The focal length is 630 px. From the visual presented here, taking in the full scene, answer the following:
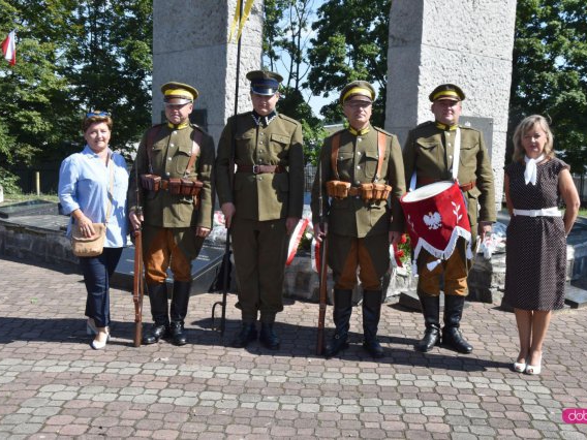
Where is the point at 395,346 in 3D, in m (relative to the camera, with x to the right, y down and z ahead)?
(0.74, 0.92, 4.57)

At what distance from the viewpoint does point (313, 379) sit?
3862mm

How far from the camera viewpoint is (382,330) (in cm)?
499

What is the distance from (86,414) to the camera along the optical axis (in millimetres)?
3282

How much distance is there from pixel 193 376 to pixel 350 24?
21.8 meters

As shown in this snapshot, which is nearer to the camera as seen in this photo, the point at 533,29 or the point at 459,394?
the point at 459,394

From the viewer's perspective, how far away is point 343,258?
433 centimetres

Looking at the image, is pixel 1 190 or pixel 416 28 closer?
pixel 416 28

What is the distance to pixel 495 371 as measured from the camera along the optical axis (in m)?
4.09

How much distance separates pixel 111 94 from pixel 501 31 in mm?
22581

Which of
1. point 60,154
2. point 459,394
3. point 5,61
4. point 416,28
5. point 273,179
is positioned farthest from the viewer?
point 60,154

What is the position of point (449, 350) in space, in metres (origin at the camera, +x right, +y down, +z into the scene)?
(1.11, 0.93, 4.49)

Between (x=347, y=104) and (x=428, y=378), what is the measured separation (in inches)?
72.7

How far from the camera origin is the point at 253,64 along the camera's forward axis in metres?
6.76

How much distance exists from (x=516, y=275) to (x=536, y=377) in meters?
0.66

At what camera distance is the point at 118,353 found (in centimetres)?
428

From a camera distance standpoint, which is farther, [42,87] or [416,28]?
[42,87]

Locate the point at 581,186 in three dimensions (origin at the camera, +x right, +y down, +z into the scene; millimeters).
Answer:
(12976, -1514, 28254)

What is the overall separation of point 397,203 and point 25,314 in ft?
10.6

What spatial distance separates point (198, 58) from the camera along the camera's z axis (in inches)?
275

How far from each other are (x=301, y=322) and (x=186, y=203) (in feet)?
4.88

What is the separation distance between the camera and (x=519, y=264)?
4.08 m

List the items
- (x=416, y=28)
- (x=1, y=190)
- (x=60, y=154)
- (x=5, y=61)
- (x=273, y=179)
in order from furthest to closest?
1. (x=60, y=154)
2. (x=5, y=61)
3. (x=1, y=190)
4. (x=416, y=28)
5. (x=273, y=179)
